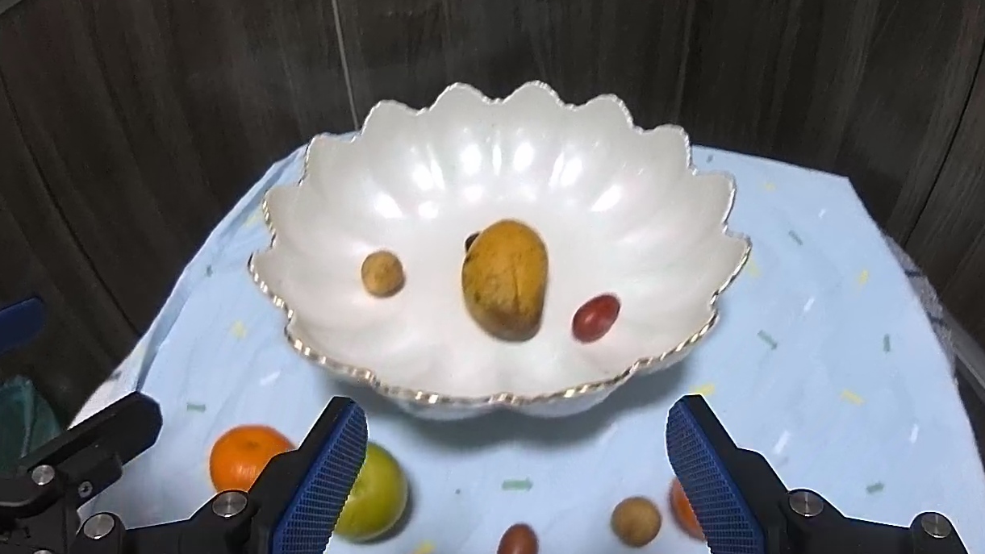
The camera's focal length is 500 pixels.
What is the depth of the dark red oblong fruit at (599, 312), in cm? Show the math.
True span ≈ 3.2 cm
Endpoints: (575, 338), (615, 297)
Span in pixels = √((615 − 575)² + (338 − 297)²) = 57 px
Distance = focal length × true span / span in pixels = 500 × 3.2 / 57 = 28.1 cm
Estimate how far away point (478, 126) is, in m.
0.376
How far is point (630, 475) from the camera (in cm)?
22.1
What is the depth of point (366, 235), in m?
0.333
